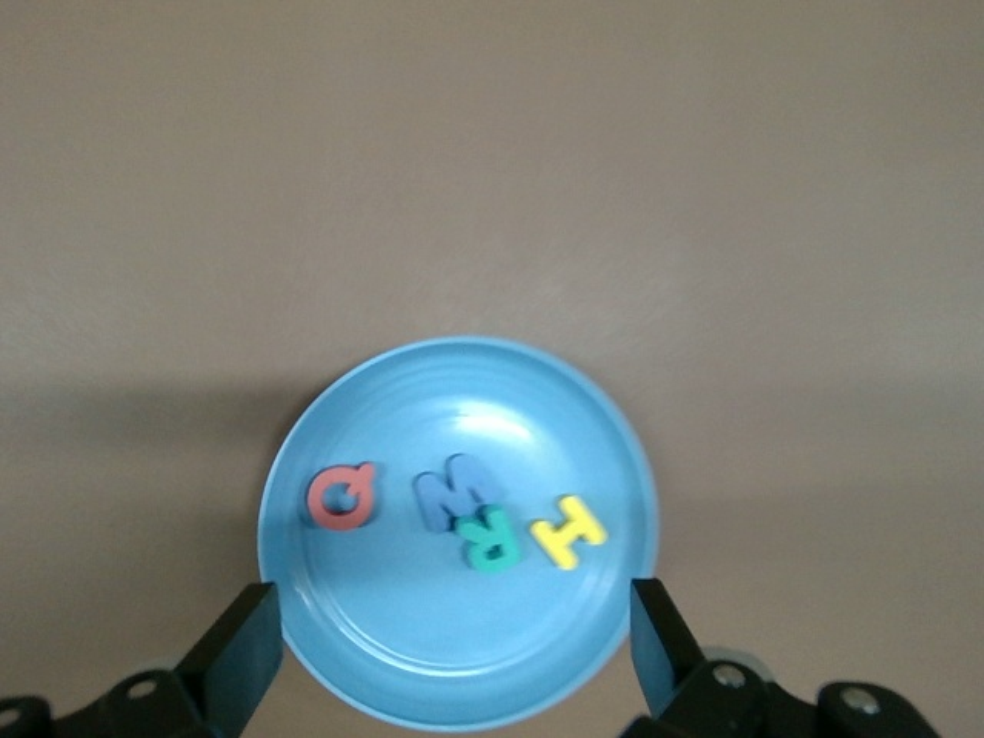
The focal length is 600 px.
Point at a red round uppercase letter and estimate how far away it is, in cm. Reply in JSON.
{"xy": [357, 477], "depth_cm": 30.4}
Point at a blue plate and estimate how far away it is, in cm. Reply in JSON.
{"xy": [432, 641], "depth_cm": 31.3}
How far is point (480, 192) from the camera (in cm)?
32.2
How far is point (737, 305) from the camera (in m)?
0.341
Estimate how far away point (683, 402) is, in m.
0.337
